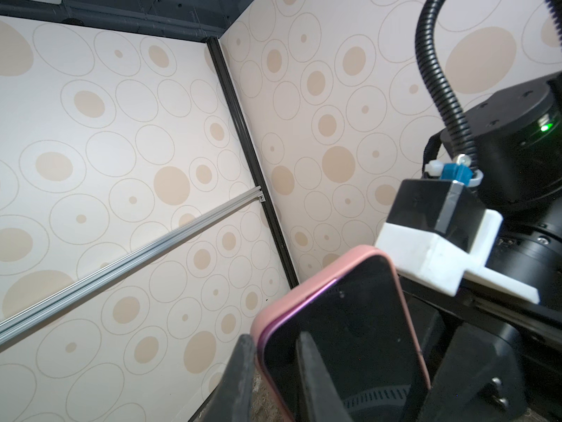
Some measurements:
estimated depth of the screen @ (x=341, y=328)	10.5 centimetres.
camera range to the spot at (x=167, y=103)	69.0 centimetres.
distant one of the spot at (x=50, y=177), the spot at (x=165, y=322)	The spot at (x=165, y=322).
front-most of the spot at (x=92, y=377), the spot at (x=526, y=288)	The spot at (x=526, y=288).
